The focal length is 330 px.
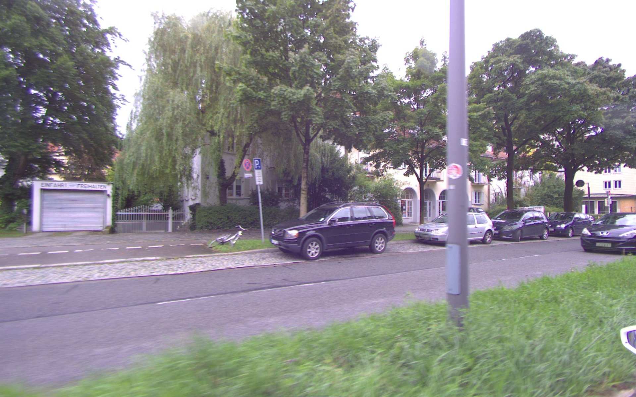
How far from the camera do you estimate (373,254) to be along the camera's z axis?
427 inches

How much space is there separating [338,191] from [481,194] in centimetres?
2244

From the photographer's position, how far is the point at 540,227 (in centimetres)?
1797

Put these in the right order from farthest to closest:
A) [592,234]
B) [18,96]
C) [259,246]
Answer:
[18,96] > [592,234] > [259,246]

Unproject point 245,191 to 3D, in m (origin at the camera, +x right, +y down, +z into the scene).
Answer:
(-5.32, -0.65, 23.09)

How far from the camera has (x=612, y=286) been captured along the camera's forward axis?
15.9 ft

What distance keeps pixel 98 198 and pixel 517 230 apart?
23.1 meters

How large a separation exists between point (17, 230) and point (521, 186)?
157ft

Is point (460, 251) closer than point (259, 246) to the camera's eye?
Yes

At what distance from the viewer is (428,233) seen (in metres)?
14.0

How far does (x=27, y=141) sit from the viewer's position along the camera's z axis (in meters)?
16.4

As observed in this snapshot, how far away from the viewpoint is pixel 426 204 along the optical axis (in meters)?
33.3

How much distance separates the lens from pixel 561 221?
1945cm

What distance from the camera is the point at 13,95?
1557 cm

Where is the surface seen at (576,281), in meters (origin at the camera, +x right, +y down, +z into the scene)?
(3.93, 1.18, 5.01)

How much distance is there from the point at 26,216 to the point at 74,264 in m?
13.2

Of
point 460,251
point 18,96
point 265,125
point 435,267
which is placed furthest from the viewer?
point 18,96

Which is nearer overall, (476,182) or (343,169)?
(343,169)

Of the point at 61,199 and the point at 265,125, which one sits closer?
the point at 265,125

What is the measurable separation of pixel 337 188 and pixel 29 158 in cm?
1904

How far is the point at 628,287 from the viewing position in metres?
4.75

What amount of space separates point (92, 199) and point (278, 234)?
14438mm

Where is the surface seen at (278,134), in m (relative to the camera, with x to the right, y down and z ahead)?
(-2.14, -3.26, 16.76)
